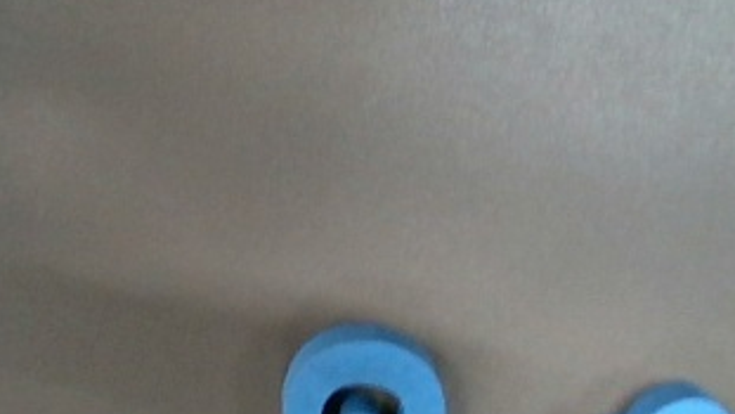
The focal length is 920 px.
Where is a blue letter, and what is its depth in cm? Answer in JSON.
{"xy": [355, 367], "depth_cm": 17.6}
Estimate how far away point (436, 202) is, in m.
0.175
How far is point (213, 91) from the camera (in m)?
0.172
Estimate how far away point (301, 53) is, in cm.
17.0
